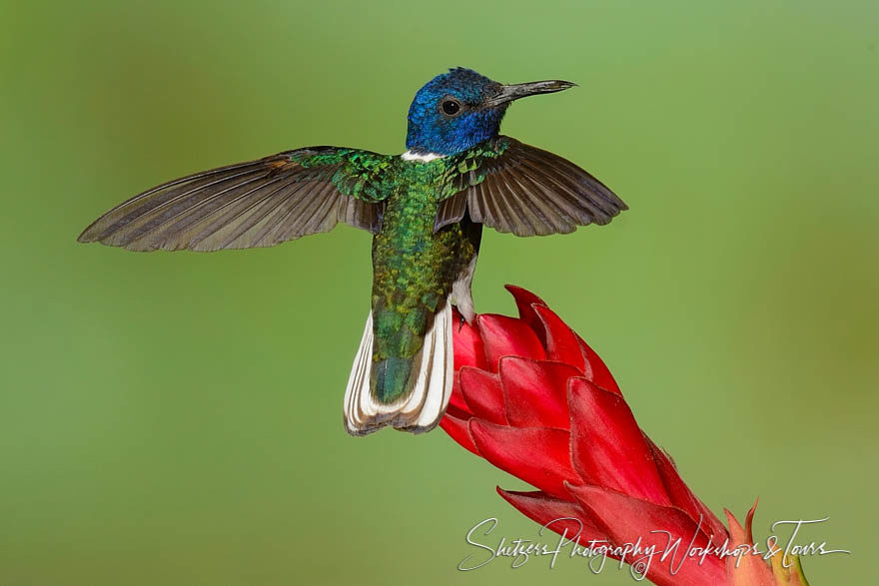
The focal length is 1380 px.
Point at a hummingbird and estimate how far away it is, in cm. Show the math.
Location: (398, 219)
Opposite edges: (78, 239), (617, 199)
Size in the image = sqrt((617 - 78)^2 + (239 - 199)^2) = 540 px
True size ≈ 14.2 cm
Distance = focal length * true size / size in the image = 1380 * 14.2 / 540 = 36.3 cm
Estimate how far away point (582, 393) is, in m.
0.297
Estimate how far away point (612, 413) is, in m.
0.299
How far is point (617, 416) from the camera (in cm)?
30.0
